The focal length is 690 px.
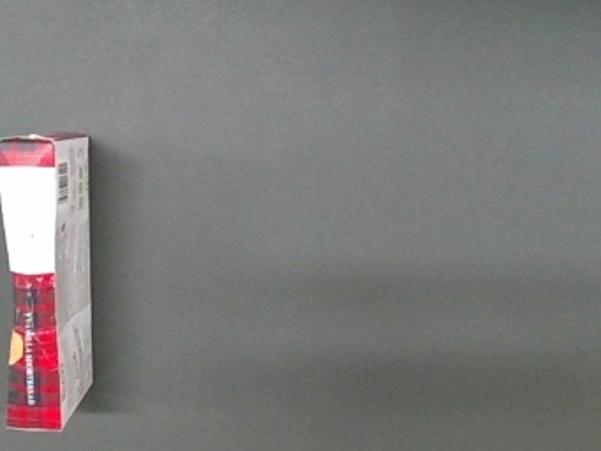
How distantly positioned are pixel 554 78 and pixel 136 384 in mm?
407

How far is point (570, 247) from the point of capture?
0.560 metres

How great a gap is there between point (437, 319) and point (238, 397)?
0.572ft

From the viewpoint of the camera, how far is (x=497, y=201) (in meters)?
0.549

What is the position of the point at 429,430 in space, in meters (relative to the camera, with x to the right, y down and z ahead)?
(0.107, 0.172, 0.572)

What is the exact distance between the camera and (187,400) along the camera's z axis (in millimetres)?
552

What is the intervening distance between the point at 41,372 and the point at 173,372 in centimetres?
12.6

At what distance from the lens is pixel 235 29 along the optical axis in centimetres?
51.5

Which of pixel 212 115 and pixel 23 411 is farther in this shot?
pixel 212 115

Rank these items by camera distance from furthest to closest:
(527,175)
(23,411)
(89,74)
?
(527,175), (89,74), (23,411)

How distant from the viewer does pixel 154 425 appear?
55.2 cm

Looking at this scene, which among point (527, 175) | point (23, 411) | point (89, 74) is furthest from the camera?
point (527, 175)

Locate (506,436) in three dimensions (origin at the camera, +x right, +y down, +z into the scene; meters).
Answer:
(0.173, 0.178, 0.579)

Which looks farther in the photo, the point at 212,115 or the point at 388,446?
the point at 388,446

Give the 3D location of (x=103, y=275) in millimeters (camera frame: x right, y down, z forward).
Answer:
(-158, 40, 534)

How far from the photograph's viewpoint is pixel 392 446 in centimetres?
57.1

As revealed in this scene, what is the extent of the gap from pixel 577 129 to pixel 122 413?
0.427 metres

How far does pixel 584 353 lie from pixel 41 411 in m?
0.430

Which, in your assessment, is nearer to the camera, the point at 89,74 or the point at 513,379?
the point at 89,74

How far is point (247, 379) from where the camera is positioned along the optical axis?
0.554 m

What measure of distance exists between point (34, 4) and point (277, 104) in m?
0.194

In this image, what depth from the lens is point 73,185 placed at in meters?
0.471

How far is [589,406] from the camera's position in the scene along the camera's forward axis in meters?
0.580
